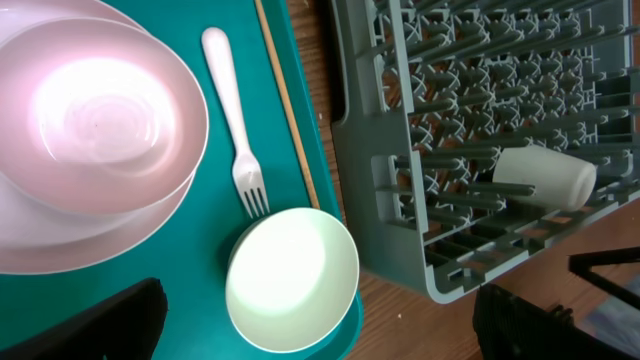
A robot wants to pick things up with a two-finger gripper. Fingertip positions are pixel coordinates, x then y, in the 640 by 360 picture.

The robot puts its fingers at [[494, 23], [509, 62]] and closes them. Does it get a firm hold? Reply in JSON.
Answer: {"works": true}

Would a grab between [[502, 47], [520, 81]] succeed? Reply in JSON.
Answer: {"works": false, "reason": "finger_hits_object"}

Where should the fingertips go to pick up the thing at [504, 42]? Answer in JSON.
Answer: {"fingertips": [[492, 27], [508, 58]]}

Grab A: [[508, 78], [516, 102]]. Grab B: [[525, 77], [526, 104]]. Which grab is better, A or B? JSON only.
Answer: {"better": "A", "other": "misses"}

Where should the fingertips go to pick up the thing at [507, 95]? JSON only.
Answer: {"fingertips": [[507, 78], [507, 106]]}

